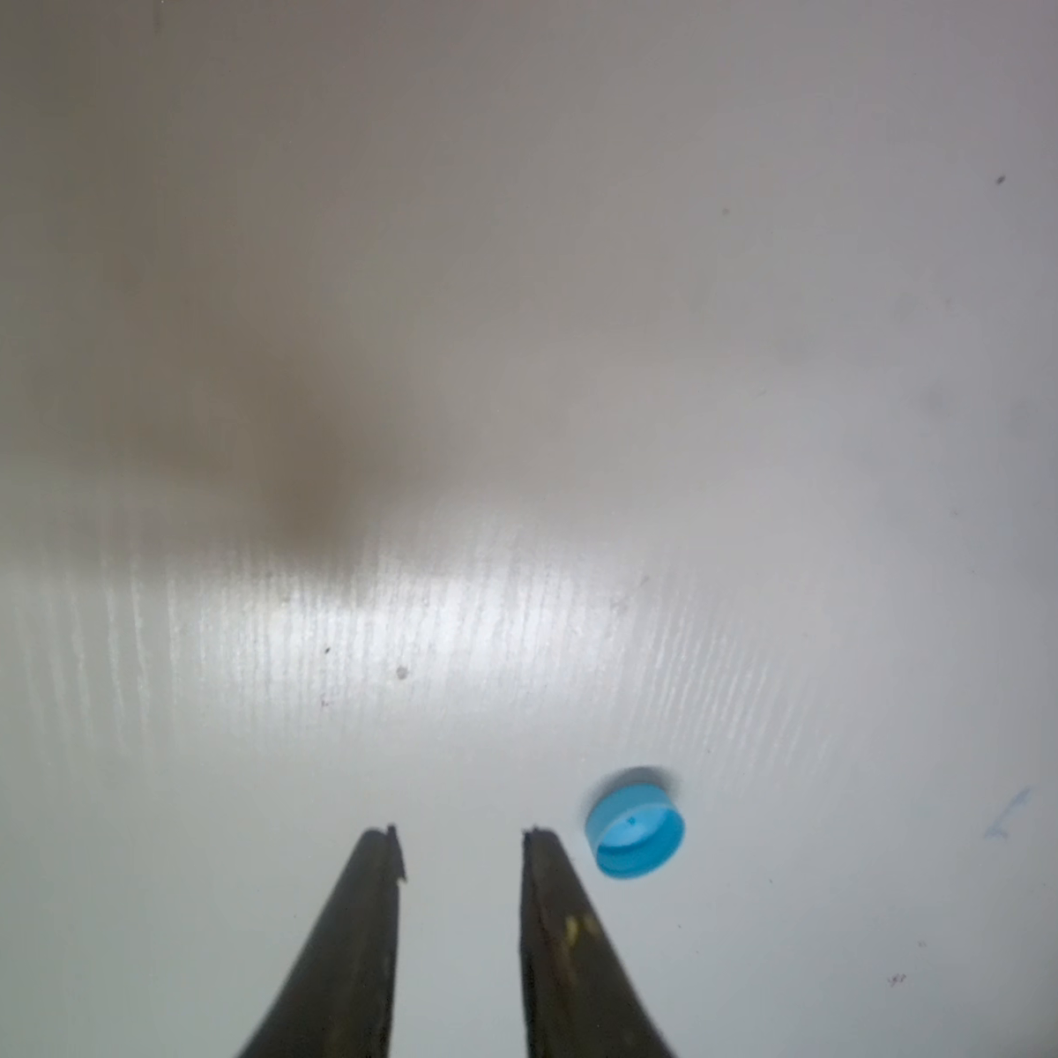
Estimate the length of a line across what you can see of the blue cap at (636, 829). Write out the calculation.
Physical size ≈ 2.6 cm
Endpoints: (593, 851), (676, 809)
Size in the image = √((676 − 593)² + (851 − 809)²) = 93 px
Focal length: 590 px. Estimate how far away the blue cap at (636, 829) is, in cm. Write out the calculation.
Depth = focal length × physical size ÷ size in the image = 590 × 2.6 ÷ 93 = 16.5 cm
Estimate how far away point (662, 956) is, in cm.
19.5
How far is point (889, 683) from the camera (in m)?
0.16
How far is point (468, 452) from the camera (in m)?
0.11
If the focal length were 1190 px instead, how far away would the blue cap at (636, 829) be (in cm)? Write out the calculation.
Depth = focal length × physical size ÷ size in the image = 1190 × 2.6 ÷ 93 = 33.3 cm
